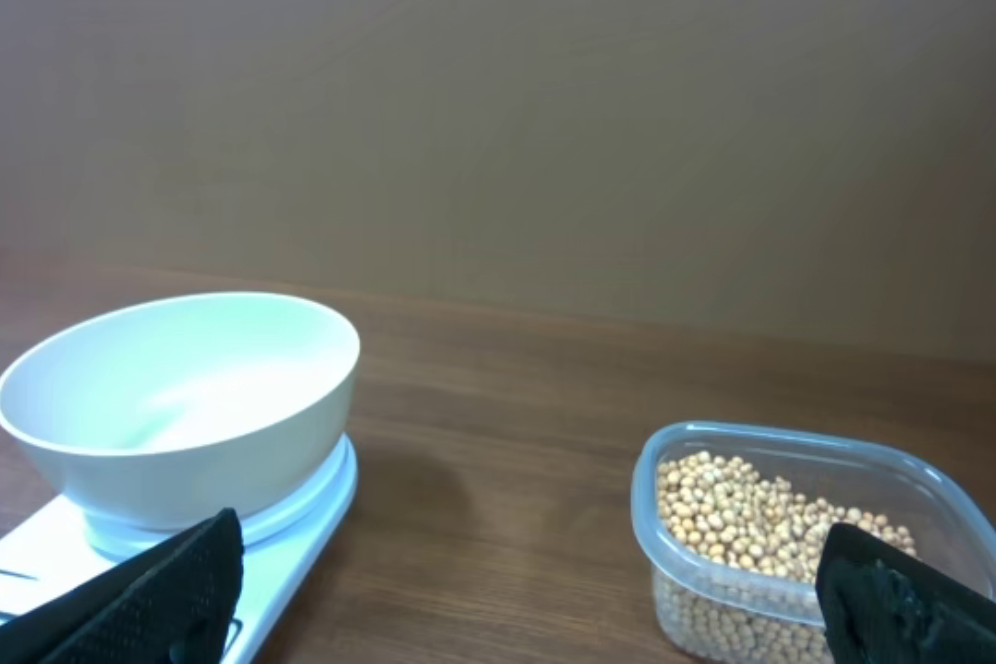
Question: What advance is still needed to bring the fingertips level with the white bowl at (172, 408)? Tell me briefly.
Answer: The white bowl at (172, 408): 23.9 cm.

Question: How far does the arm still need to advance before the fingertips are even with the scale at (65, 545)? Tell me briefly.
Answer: Roughly 14.9 cm ahead of the tips.

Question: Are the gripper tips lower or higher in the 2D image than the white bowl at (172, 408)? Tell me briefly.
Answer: In the 2D image, the gripper tips appear lower than the white bowl at (172, 408).

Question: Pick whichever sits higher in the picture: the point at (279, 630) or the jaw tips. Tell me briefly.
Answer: The jaw tips are higher in the picture.

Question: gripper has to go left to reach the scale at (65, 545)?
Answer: yep

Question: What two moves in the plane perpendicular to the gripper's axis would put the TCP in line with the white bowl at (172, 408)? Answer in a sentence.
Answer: Move 22.3 cm to the left and 12.4 cm down.

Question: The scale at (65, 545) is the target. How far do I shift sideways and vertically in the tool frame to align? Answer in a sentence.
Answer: To line the gripper up with the scale at (65, 545) in its own frame, it should move 23.3 cm to the left and 14.7 cm down.

